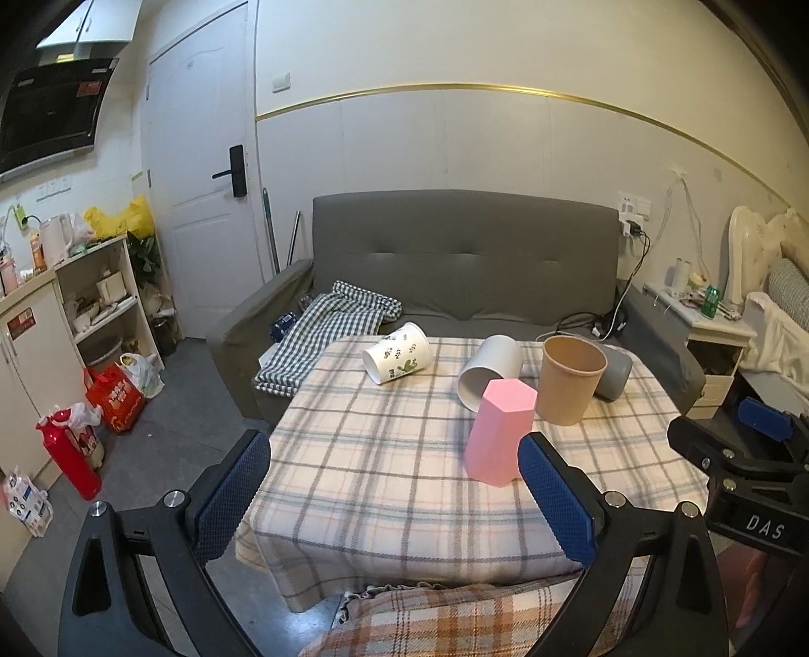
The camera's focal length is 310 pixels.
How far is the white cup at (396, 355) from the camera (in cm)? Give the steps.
True span ≈ 5.9 cm
Edges: (387, 335), (406, 374)
Span in the image = sqrt((406 - 387)^2 + (374 - 335)^2) = 43 px
Distance from the camera = focal length * true span / span in the image = 310 * 5.9 / 43 = 42.5 cm
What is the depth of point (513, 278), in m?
1.00
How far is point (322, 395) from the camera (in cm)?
42.2
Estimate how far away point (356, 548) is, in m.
0.23
